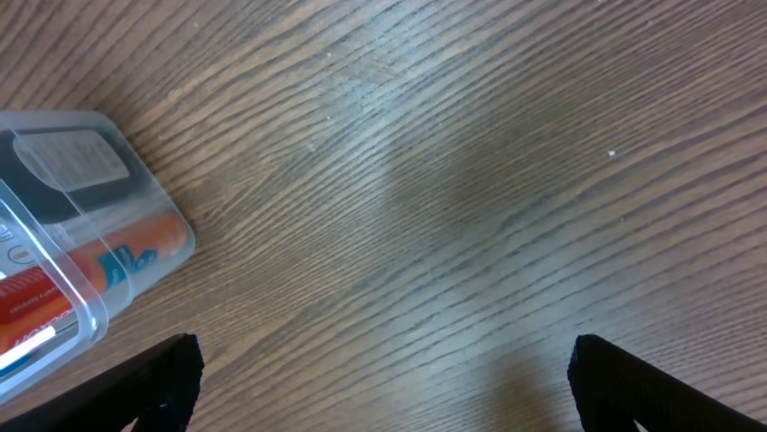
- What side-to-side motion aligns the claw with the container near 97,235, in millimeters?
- Left by 142 millimeters
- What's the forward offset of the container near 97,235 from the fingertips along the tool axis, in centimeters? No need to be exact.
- About 10 centimeters
